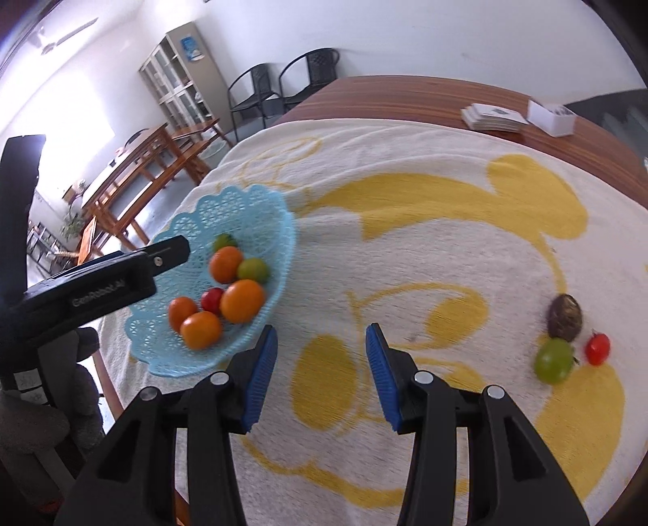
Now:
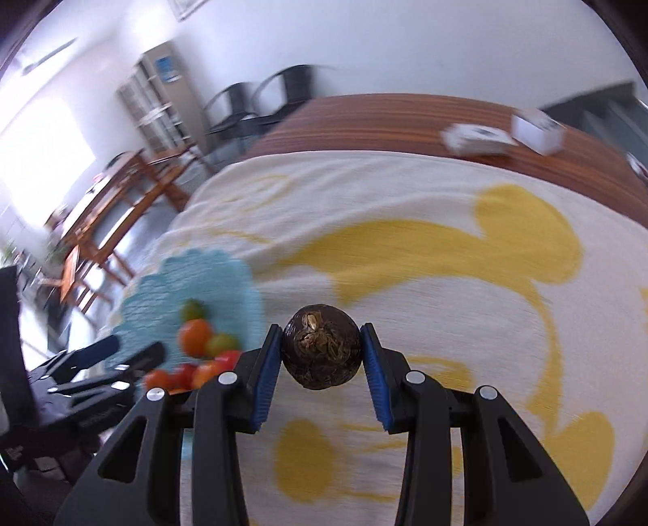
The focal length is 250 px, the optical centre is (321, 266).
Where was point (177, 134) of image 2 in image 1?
[200, 112]
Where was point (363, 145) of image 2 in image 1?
[389, 116]
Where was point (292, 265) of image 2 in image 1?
[322, 206]
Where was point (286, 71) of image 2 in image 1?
[311, 53]
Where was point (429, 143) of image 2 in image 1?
[450, 118]
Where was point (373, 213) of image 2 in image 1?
[397, 167]
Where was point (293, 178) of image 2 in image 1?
[322, 139]
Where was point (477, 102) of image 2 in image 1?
[497, 89]
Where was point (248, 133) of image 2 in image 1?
[271, 113]
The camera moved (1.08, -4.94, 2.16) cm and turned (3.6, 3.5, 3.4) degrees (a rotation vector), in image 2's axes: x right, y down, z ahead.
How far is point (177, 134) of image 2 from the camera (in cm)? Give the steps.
Match in image 1: (200, 112)
Lens distortion: too large to triangulate
Depth: about 278.7 cm
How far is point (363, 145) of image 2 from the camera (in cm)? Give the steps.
Match in image 1: (389, 116)
Lens distortion: too large to triangulate
Depth: about 38.9 cm
